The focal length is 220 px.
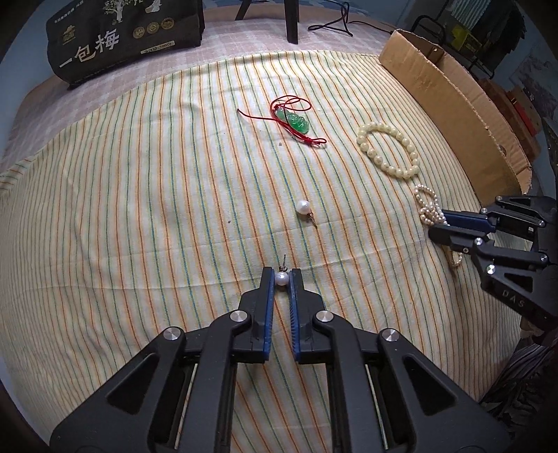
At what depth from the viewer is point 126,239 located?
114 mm

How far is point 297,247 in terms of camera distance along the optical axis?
0.128m

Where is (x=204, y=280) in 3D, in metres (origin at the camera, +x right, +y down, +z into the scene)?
(-0.043, 0.035, 0.115)

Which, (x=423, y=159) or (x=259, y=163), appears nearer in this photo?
(x=259, y=163)

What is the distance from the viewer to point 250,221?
130 mm

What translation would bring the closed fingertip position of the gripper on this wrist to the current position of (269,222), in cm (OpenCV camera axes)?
(-0.6, -3.3, 0.0)

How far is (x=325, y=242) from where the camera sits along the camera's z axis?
13.1cm

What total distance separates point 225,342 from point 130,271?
3.45 inches

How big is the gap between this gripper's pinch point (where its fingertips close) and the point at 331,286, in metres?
0.033

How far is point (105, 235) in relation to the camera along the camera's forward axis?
11.2cm

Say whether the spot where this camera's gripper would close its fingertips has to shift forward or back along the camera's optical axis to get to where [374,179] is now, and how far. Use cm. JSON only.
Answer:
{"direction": "forward", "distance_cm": 2.1}

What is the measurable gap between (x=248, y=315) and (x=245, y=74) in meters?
0.204

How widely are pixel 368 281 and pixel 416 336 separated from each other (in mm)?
65

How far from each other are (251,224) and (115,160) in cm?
12.3

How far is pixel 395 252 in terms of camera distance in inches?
5.33

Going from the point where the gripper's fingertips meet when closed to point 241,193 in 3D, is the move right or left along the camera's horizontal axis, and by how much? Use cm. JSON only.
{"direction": "left", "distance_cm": 2.4}

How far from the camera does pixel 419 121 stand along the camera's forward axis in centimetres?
18.8

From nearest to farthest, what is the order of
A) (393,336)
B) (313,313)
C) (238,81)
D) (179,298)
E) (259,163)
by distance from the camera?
(393,336)
(313,313)
(179,298)
(259,163)
(238,81)

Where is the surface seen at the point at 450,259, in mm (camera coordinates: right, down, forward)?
(148, 35, 141)

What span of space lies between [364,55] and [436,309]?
0.326 metres

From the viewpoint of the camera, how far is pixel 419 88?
0.185 metres

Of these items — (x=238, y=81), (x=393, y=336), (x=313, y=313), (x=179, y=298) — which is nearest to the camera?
(x=393, y=336)

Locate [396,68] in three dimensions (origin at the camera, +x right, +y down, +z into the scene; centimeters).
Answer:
(15.5, -20.0, 19.9)

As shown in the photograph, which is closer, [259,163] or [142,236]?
[142,236]

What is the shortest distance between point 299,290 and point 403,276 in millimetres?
85

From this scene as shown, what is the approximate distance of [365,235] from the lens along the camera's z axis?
0.447ft
